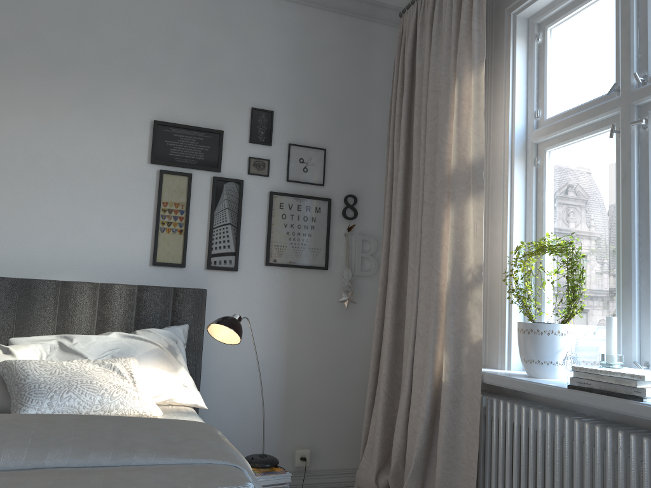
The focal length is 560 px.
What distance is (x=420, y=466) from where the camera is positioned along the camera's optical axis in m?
2.43

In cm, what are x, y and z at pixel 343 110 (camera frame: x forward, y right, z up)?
(335, 11, 86)

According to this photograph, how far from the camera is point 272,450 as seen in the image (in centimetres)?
305

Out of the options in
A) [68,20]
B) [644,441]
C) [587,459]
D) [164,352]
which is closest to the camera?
[644,441]

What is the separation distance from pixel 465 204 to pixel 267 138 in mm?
1263

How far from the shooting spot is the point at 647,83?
78.5 inches

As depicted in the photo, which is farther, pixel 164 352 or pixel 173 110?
pixel 173 110

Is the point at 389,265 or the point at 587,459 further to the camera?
the point at 389,265

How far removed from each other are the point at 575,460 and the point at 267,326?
5.61 ft

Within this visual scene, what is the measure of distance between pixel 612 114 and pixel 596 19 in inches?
18.0

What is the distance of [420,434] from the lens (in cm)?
242

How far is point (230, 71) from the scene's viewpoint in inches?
123

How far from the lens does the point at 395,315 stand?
2.82m

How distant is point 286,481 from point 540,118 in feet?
6.49

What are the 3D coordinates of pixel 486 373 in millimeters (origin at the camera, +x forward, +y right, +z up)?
(2261, 646, -480)

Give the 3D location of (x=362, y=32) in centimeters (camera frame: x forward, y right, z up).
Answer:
(344, 23, 135)

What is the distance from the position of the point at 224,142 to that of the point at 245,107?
9.5 inches

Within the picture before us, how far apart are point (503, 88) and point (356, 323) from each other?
4.91 feet

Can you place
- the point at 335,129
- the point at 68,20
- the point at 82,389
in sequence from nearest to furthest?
1. the point at 82,389
2. the point at 68,20
3. the point at 335,129

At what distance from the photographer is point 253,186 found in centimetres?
313

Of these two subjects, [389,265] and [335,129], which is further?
[335,129]

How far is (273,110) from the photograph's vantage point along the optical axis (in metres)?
3.20

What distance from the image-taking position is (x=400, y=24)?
321 centimetres
